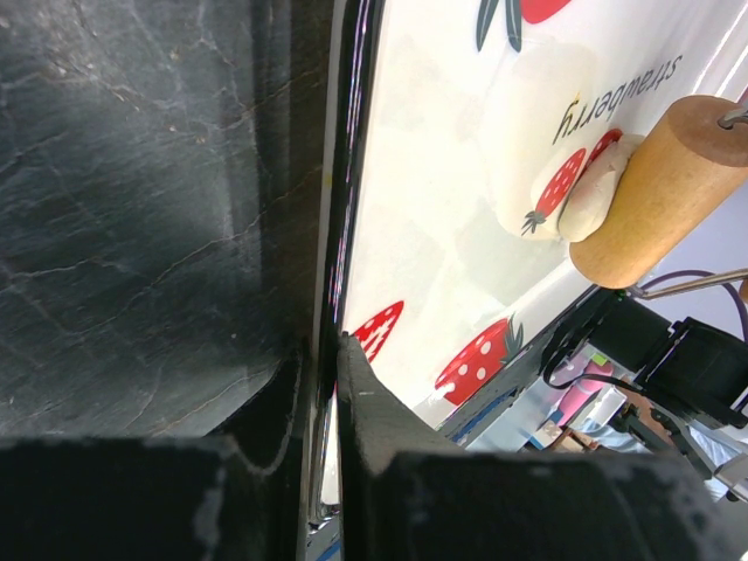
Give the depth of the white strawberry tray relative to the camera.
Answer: I'd say 141 mm.
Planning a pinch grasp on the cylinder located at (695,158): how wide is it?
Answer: 39 mm, roughly.
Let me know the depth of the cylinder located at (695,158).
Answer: Looks like 194 mm.
